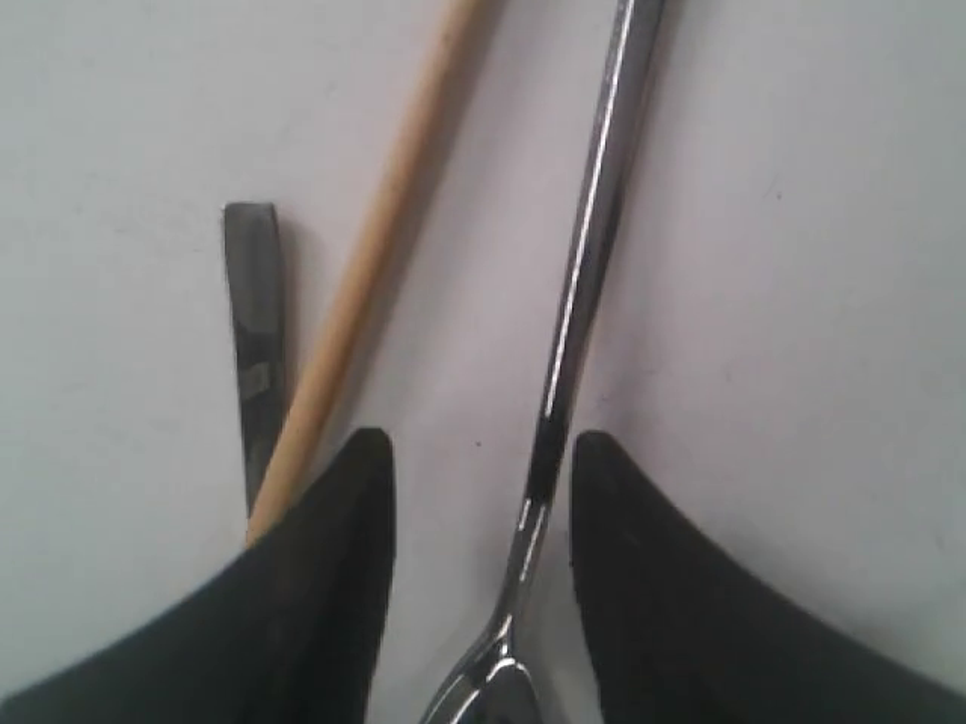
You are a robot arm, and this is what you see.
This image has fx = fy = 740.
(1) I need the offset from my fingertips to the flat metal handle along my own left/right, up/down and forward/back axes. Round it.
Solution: 0.04 m left; 0.02 m up; 0.03 m forward
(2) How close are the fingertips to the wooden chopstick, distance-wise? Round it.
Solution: 0.06 m
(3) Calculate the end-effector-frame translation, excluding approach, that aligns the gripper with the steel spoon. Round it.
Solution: 0.02 m right; 0.03 m up
